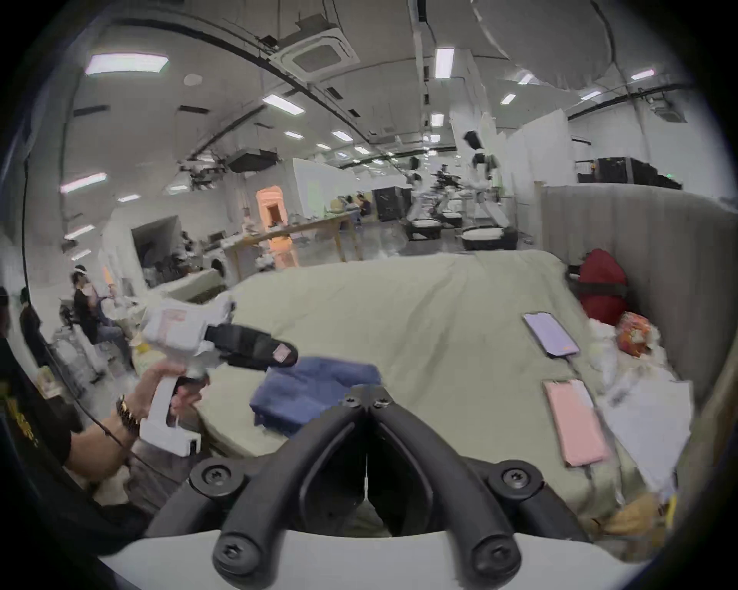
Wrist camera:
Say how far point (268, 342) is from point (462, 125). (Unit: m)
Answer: 6.53 meters
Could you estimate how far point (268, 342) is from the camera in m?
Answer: 0.27 meters
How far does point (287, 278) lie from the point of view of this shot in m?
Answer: 1.28 meters
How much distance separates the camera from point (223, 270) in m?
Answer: 2.69 meters
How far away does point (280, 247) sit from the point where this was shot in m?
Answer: 7.13 meters
